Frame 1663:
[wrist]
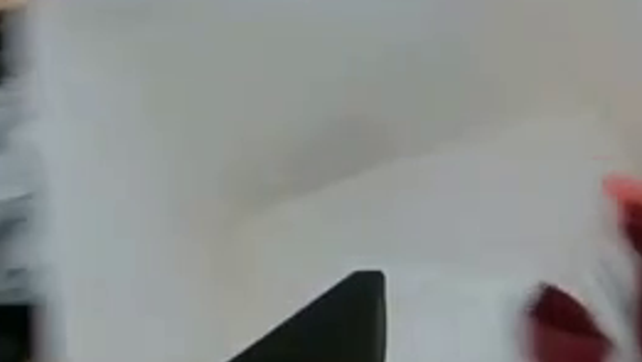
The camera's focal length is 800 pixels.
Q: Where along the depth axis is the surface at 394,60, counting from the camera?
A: It's about 45.3 centimetres away.
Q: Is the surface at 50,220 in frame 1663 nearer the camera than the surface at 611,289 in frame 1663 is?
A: Yep
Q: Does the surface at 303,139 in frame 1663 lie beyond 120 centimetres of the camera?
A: Nope
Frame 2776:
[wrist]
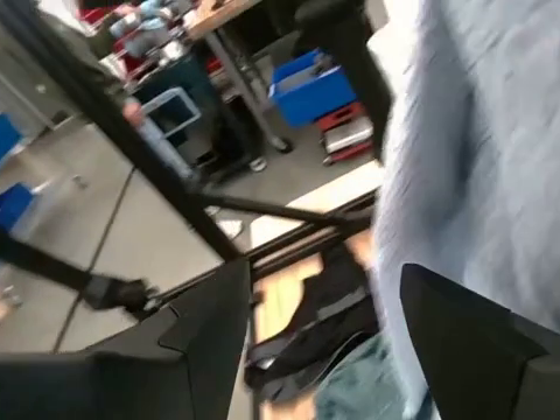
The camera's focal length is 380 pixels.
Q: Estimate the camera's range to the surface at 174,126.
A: Close to 259.4 centimetres.
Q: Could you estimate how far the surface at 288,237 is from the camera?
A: 76.1 centimetres or so.
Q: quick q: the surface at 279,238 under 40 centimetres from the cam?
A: Nope
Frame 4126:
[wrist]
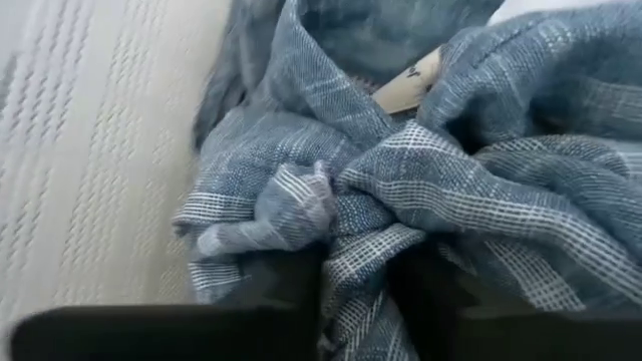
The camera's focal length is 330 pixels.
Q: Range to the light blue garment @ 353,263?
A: Looks like 7.9 centimetres.
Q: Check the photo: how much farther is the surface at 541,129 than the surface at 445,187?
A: The surface at 541,129 is 2.7 centimetres farther back.
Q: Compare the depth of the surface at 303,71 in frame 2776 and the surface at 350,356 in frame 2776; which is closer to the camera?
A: The surface at 350,356 in frame 2776, I think.
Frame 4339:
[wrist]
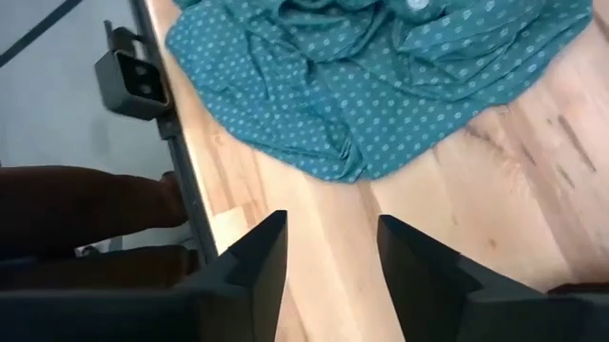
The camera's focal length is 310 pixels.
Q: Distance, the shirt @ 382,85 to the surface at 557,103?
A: Looks like 10.1 centimetres.
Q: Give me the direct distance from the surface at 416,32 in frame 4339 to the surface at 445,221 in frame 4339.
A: roughly 11.7 centimetres
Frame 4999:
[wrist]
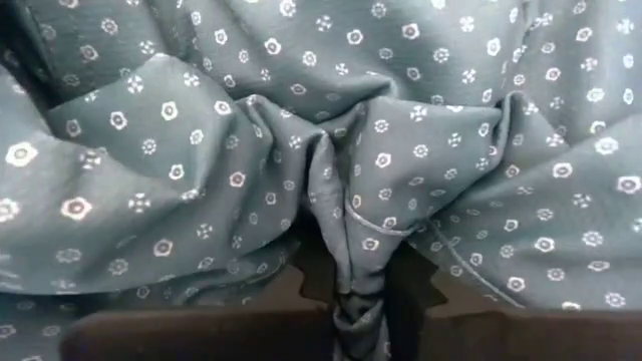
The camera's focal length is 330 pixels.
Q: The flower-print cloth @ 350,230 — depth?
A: 8.4 centimetres or so.
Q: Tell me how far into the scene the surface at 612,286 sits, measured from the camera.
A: About 9.0 centimetres.
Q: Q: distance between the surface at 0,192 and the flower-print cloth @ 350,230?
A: I'd say 7.4 centimetres.
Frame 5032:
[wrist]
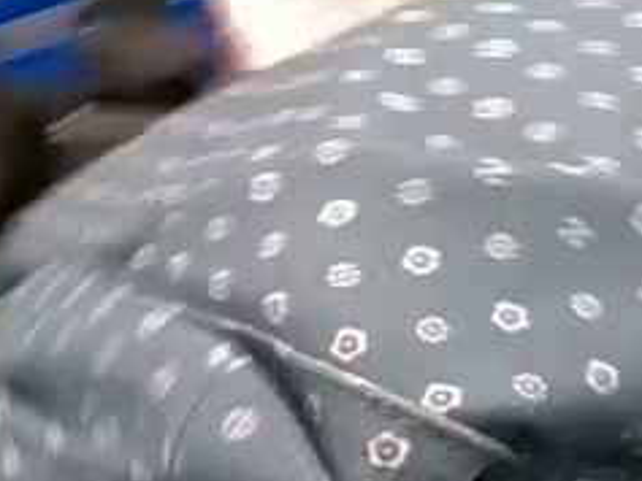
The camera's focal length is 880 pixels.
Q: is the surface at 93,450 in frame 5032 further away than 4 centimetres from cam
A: Yep
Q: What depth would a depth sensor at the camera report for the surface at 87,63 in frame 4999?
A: I'd estimate 8.9 centimetres.
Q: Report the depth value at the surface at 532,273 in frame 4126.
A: It's roughly 7.7 centimetres from the lens.
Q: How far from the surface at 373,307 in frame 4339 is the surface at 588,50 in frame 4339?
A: Estimated: 20.1 centimetres.
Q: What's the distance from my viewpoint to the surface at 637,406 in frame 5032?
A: The camera is 8.3 centimetres from the surface at 637,406 in frame 5032.
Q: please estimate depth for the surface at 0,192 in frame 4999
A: I'd say 6.3 centimetres.
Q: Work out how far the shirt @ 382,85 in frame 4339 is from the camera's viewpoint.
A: Close to 20.5 centimetres.
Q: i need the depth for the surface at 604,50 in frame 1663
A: Close to 47.3 centimetres.
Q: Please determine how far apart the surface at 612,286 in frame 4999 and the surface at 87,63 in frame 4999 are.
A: Estimated: 15.9 centimetres.
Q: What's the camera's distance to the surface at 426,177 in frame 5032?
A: 8.9 centimetres, roughly.
